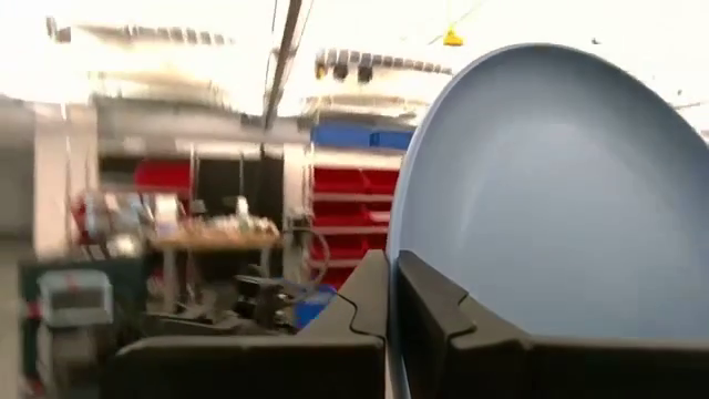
Input: Let me know the depth of the spot at pixel (645, 190). (in m)
Output: 0.18 meters
Input: Compare the depth of the spot at pixel (29, 311) and the spot at pixel (243, 108); which is closer to the camera?
Output: the spot at pixel (29, 311)
Input: Could you work out the distance between the spot at pixel (645, 190) and the spot at pixel (390, 94), in m?
Output: 4.18 meters
Input: Kindly provide the distance between the spot at pixel (286, 213) and the spot at pixel (8, 365). (in m)
Output: 2.36 meters
Input: I'd like the distance from the camera to the spot at pixel (8, 365). (in m)
Output: 2.11 meters
Input: What's farther from the viewpoint: the spot at pixel (352, 167) or the spot at pixel (390, 94)?
Output: the spot at pixel (390, 94)
Input: Not the pixel distance, the real one: how far is the spot at pixel (243, 108) from the spot at pixel (29, 311), in m?
Output: 2.81 meters
